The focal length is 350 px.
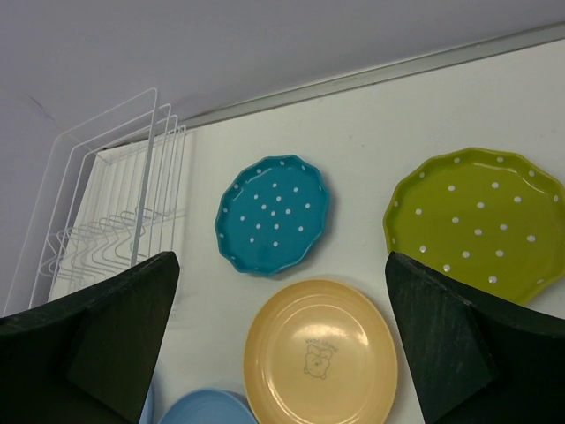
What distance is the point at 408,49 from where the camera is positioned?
21.08 inches

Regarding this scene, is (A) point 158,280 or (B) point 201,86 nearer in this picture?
(A) point 158,280

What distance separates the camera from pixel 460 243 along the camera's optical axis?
15.80 inches

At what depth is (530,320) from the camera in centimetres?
7.3

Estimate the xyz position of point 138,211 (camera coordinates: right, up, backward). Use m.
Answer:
(-0.216, -0.001, -0.531)

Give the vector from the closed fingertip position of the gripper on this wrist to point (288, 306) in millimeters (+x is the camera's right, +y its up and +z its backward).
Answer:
(12, -109, -320)

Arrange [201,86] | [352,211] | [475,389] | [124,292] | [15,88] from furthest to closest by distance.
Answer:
[15,88]
[201,86]
[352,211]
[124,292]
[475,389]

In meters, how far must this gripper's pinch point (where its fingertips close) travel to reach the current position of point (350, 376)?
0.323

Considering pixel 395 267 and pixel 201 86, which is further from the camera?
pixel 201 86

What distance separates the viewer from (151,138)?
590mm

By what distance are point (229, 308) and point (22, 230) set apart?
1.776 ft

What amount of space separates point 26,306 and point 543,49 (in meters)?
1.023

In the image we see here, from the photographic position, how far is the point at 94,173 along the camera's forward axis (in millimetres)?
843

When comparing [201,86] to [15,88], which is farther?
[15,88]

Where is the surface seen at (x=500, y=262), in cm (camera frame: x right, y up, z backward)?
(24.1, -5.7, -37.4)

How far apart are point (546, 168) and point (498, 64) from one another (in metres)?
0.168

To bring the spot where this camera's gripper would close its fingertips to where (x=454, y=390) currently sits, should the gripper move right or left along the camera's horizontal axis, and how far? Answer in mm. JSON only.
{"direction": "right", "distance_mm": 45}

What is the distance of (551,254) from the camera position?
355 millimetres

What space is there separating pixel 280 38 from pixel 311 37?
4.8 centimetres

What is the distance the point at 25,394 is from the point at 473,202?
0.447m

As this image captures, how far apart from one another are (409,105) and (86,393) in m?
0.527

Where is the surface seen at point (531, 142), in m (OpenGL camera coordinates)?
(0.302, 0.082, -0.412)

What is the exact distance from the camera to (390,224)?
0.440 meters

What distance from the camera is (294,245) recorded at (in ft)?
1.647

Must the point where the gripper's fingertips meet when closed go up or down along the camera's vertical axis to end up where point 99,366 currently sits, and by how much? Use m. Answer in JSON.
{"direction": "down", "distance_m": 0.019}

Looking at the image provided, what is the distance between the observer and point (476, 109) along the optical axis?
46.0cm

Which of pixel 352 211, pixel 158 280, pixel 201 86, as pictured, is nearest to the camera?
pixel 158 280
